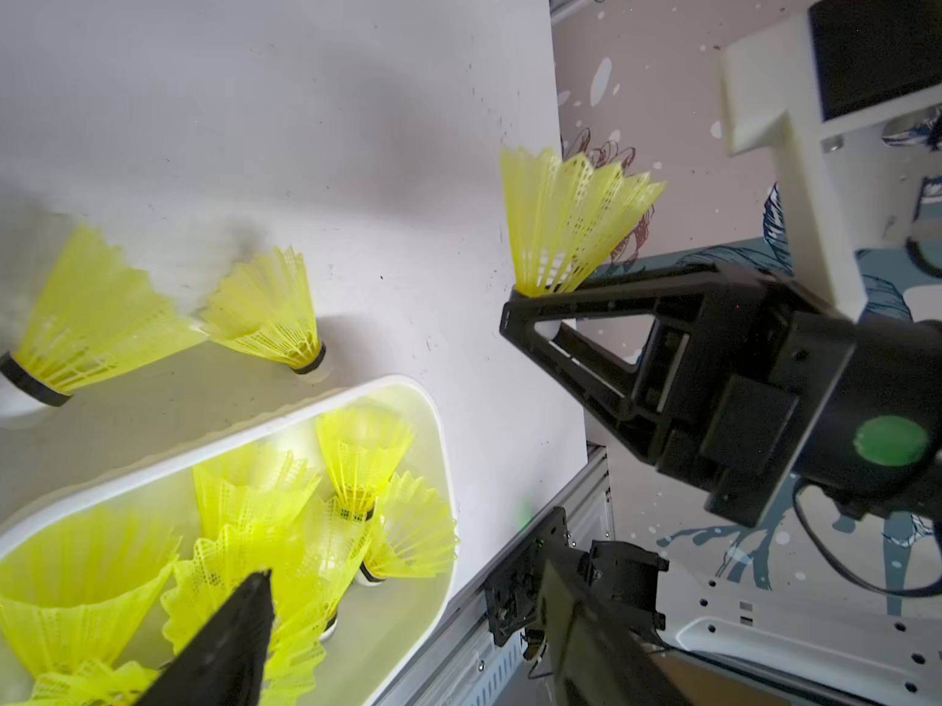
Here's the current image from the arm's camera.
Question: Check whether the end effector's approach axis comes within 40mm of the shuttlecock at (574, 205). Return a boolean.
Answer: False

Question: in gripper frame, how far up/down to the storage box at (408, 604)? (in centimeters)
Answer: Down: 17cm

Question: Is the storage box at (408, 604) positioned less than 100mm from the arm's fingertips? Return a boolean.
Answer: False

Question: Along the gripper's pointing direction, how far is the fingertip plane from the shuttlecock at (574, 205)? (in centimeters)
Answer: 10cm

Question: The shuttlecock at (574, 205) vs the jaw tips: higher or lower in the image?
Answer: Higher

